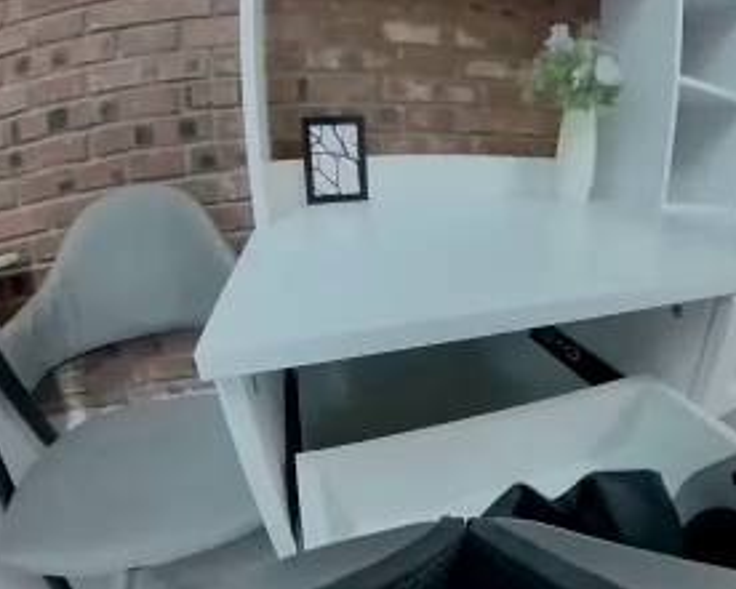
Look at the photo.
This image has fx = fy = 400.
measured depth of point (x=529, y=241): 0.371 m
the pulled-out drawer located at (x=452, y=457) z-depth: 0.304 m
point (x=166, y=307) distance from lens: 0.751 m
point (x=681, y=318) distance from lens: 0.305 m
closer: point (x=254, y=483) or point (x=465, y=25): point (x=254, y=483)
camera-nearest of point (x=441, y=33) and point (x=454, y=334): point (x=454, y=334)
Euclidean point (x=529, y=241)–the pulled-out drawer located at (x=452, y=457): 0.219 m
